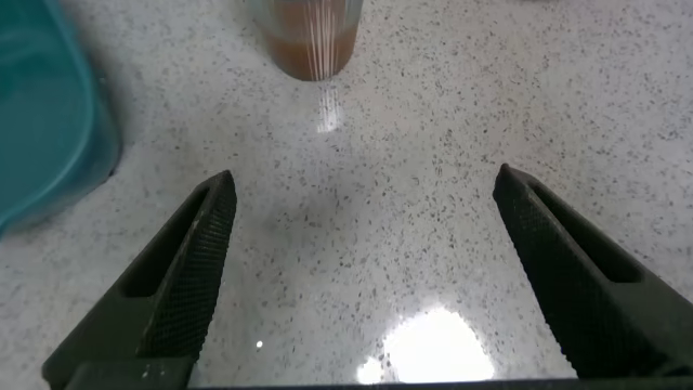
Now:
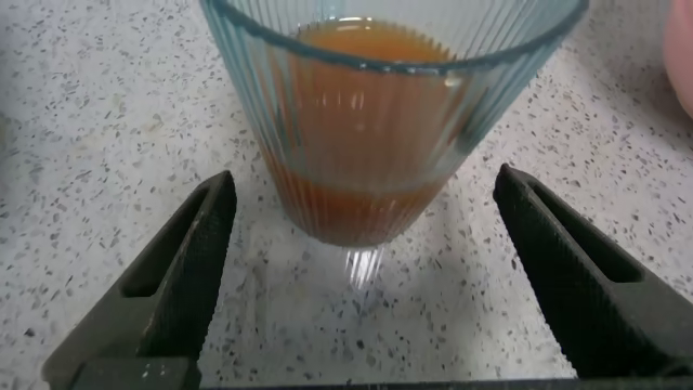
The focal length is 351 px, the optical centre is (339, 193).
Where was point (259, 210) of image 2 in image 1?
[266, 71]
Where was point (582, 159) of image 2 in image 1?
[442, 10]
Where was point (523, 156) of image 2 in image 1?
[408, 14]
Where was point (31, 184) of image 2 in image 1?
[140, 80]
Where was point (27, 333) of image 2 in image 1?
[175, 147]
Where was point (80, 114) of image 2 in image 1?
[145, 34]
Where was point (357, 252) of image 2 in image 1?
[322, 83]
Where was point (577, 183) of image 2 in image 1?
[439, 25]
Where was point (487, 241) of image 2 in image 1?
[388, 66]
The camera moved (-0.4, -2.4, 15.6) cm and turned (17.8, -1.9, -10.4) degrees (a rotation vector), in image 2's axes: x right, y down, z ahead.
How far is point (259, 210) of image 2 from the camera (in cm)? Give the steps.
In image 1: (266, 71)
Lens distortion: small
Corrected for the turn = (266, 71) rotated by (-17.8, 1.9, 10.4) degrees = (294, 175)
Shift in x = 294 − 259 = 35 px
Pixels from centre = 294 − 339 = -45 px
Depth = (focal length × move right − pixels from centre × move ahead) ÷ shift = (351 × (-0.4) − (-45) × 15.6) ÷ 35 = (-140.4 − (-702)) ÷ 35 = 561.6 ÷ 35 = 16.0 cm
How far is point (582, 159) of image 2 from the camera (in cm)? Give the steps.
In image 1: (442, 10)
Lens distortion: small
Corrected for the turn = (442, 10) rotated by (-17.8, 1.9, 10.4) degrees = (464, 151)
Shift in x = 464 − 582 = -118 px
Pixels from centre = 464 − 339 = 125 px
Depth = (focal length × move right − pixels from centre × move ahead) ÷ shift = (351 × (-0.4) − 125 × 15.6) ÷ (-118) = (-140.4 − 1950) ÷ (-118) = -2090.4 ÷ (-118) = 17.7 cm
